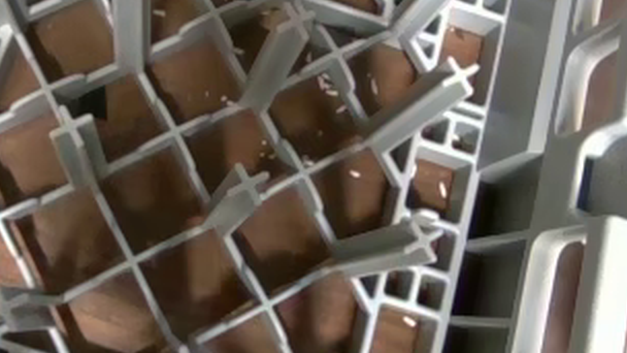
what is distance of the spot at (370, 240) to the camera
(Unit: millimeters)
Answer: about 260mm
How much further from the camera does the spot at (242, 91) appear to be than the spot at (555, 296) in millimeters?
Answer: about 37mm
Let me know the depth of the spot at (568, 95). (Unit: millimeters)
Answer: about 258mm
